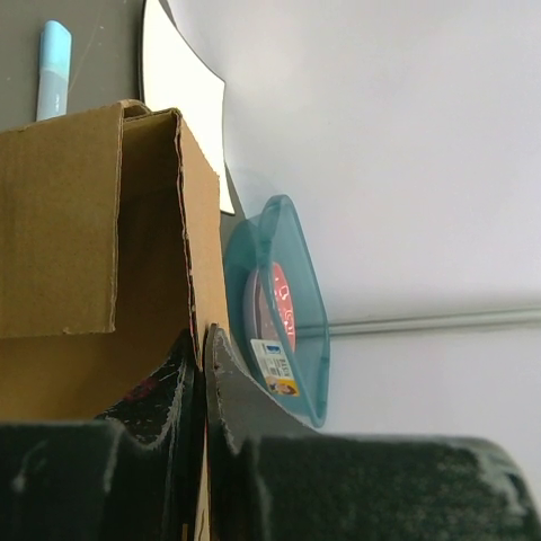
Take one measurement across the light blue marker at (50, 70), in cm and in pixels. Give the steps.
True span ≈ 2.2 cm
Edges: (40, 70), (69, 71)
Span in pixels = √((69 - 40)² + (71 - 70)²) = 29 px
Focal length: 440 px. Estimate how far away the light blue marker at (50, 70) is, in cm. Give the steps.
Distance from the camera = focal length · true span / span in pixels = 440 · 2.2 / 29 = 33.4 cm
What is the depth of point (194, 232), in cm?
12.7
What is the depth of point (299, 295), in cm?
84.8
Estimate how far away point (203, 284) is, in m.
0.135
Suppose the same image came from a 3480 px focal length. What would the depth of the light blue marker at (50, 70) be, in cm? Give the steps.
Distance from the camera = focal length · true span / span in pixels = 3480 · 2.2 / 29 = 264.0 cm
